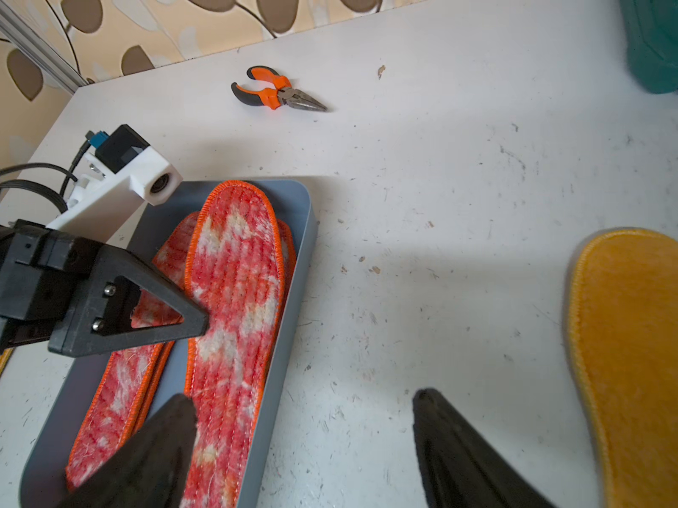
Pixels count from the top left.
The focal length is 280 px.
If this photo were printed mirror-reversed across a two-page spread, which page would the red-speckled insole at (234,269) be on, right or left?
Right.
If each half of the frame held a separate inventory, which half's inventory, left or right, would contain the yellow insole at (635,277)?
Right.
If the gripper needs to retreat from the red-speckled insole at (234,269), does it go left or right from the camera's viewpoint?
Right.
